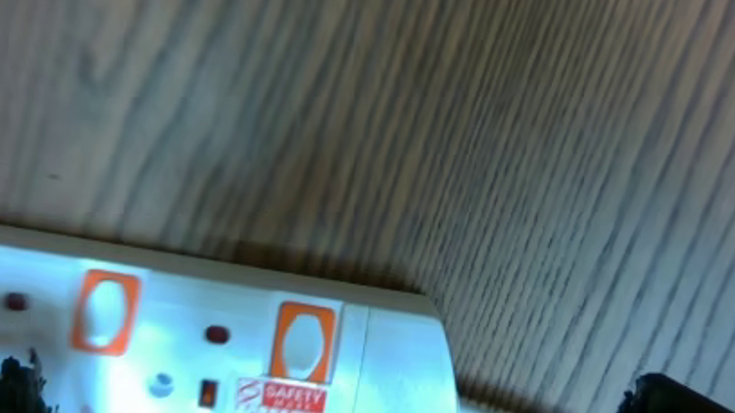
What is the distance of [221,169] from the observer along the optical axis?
17.3cm

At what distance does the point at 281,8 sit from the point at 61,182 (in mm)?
83

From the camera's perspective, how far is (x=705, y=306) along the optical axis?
0.191m

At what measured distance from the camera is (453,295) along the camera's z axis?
0.185 metres

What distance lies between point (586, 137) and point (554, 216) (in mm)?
26

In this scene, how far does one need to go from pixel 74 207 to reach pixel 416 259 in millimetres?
105

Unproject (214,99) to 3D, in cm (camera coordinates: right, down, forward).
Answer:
(-4.5, -3.1, 16.9)

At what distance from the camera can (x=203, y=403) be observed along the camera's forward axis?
0.521 feet

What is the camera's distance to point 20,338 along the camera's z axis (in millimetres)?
141

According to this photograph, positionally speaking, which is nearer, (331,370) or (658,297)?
(331,370)

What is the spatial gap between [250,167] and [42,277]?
6.4cm

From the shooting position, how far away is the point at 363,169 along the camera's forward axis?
0.175 m

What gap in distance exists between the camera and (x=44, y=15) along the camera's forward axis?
0.530 ft

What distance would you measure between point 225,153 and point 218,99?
0.052 ft

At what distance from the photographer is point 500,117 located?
175mm

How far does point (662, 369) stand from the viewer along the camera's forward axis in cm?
19.4

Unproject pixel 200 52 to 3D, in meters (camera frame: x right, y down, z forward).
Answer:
(-0.049, -0.045, 0.166)

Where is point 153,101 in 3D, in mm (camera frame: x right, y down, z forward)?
(-63, -31, 168)

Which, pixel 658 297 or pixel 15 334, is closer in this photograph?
pixel 15 334

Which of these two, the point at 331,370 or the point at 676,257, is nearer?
the point at 331,370

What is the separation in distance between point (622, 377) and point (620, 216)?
0.177ft
